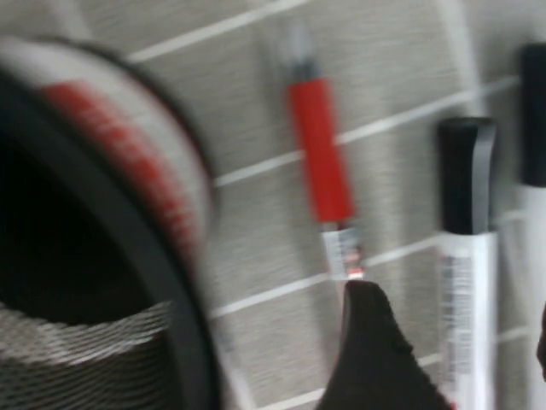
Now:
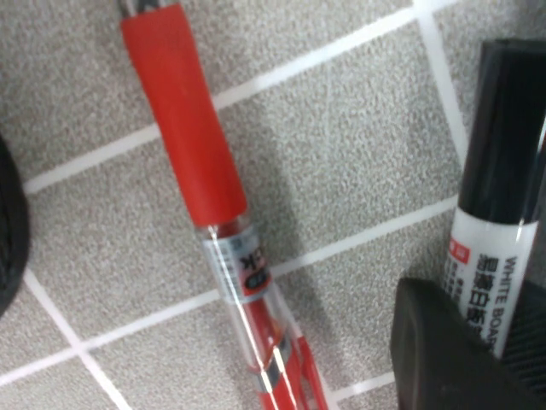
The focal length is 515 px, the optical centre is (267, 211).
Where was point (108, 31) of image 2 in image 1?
[272, 91]
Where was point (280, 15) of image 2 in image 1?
[384, 87]
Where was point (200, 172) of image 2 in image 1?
[329, 182]
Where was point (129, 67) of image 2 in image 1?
[282, 114]
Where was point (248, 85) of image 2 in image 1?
[358, 130]
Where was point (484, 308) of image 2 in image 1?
moved
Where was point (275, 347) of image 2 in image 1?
hidden
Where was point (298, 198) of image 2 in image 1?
[382, 208]
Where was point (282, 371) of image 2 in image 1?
hidden
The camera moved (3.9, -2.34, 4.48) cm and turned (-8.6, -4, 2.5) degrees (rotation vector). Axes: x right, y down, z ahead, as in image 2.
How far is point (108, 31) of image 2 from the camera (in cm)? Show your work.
Same point in image 1: (272, 91)
Lens distortion: small
Without the rotation = (272, 91) rotated by (8.6, 4, -2.5) degrees = (302, 4)
Shift in x = 302 − 108 = 194 px
Pixels from centre = 302 − 267 = 35 px
Depth = (focal length × move right − pixels from centre × move ahead) / shift = (515 × 3.9 − 35 × 4.48) / 194 = (2008.5 − 156.8) / 194 = 1851.7 / 194 = 9.5 cm
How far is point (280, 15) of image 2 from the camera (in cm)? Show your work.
Same point in image 1: (384, 87)
Lens distortion: small
Without the rotation = (384, 87) rotated by (8.6, 4, -2.5) degrees = (422, -8)
Shift in x = 422 − 280 = 142 px
Pixels from centre = 422 − 267 = 155 px
Depth = (focal length × move right − pixels from centre × move ahead) / shift = (515 × 3.9 − 155 × 4.48) / 142 = (2008.5 − 694.4) / 142 = 1314.1 / 142 = 9.3 cm
